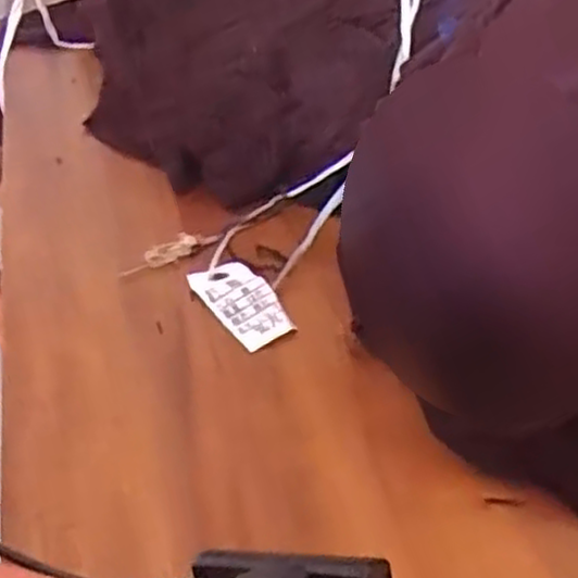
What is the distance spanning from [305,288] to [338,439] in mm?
108

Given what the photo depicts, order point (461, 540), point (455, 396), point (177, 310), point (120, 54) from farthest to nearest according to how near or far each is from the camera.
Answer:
point (120, 54)
point (177, 310)
point (455, 396)
point (461, 540)

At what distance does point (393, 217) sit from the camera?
496mm

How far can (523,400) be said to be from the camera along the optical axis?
0.42m

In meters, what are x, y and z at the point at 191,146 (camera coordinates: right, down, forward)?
(-0.072, -0.105, 0.583)

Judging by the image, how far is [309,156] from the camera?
1.769 ft

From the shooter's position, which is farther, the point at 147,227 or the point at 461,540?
the point at 147,227

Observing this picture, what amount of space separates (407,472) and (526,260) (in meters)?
0.14

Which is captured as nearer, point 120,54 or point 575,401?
point 575,401

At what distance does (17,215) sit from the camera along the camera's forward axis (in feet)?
1.74

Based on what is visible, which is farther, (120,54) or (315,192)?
(120,54)

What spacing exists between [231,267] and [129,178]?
12.9 cm

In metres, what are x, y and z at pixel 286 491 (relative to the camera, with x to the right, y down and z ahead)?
(-0.002, 0.103, 0.403)

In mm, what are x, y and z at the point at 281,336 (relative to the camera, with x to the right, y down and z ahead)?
(-4, 28, 469)

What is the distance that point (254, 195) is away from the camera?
54.0 cm

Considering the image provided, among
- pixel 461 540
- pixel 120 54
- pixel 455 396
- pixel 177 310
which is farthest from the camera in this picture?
pixel 120 54

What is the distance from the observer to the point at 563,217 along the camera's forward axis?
0.45 metres

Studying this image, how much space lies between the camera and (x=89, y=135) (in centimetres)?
62.9

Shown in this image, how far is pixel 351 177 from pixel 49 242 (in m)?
0.20

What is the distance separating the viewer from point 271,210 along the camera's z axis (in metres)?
0.53

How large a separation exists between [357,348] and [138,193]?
0.21 meters

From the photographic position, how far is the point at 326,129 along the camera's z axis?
0.54 metres

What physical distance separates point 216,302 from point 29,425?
13.7 centimetres
